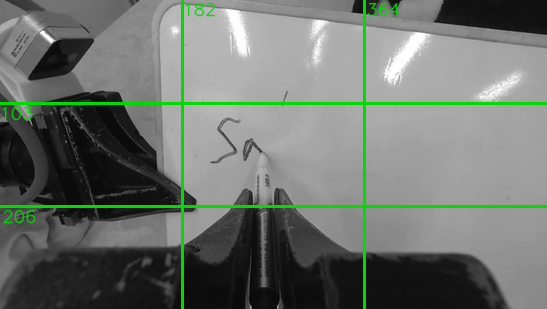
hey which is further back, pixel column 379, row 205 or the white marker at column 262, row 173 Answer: Pixel column 379, row 205, I'd say.
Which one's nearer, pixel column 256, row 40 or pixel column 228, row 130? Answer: pixel column 256, row 40
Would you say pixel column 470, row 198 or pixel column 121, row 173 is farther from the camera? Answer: The more distant is pixel column 121, row 173.
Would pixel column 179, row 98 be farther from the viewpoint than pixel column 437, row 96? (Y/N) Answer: Y
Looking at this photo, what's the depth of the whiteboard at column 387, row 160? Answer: 19 centimetres from the camera.
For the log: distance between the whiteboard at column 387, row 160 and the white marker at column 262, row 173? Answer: I'd say 9 centimetres.
